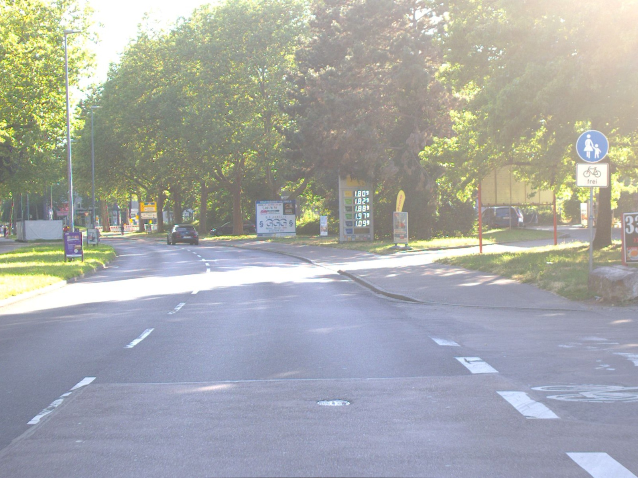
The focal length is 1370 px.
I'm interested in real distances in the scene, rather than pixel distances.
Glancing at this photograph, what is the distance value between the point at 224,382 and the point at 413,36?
52.6m

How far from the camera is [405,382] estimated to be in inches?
503

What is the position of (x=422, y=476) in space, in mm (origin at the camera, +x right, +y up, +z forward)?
(615, -1397, 8101)

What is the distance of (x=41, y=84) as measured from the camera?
70.1 m

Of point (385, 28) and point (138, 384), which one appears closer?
point (138, 384)

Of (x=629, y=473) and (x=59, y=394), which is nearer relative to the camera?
(x=629, y=473)

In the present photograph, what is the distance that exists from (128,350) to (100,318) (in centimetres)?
614

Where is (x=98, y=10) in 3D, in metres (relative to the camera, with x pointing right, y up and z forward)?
(-11.69, 12.02, 72.33)

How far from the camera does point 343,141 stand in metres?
64.9

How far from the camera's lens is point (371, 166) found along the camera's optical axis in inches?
2816

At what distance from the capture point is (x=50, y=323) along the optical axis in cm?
2152

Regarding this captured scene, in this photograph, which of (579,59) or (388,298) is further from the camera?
(579,59)

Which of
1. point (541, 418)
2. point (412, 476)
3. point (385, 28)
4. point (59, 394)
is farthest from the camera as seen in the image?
point (385, 28)

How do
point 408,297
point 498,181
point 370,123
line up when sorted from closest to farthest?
point 408,297 → point 498,181 → point 370,123

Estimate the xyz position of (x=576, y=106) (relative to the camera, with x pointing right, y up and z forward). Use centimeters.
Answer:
(587, 300, 3120)

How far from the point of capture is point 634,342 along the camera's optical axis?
16.6 meters

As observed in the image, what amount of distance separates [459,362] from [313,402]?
133 inches

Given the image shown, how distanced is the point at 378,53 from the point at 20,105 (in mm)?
18555

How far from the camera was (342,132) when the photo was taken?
65741 mm

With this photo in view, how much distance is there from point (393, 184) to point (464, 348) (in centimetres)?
5611

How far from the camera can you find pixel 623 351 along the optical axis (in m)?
15.4

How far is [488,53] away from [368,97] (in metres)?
22.8

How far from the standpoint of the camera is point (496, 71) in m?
41.1
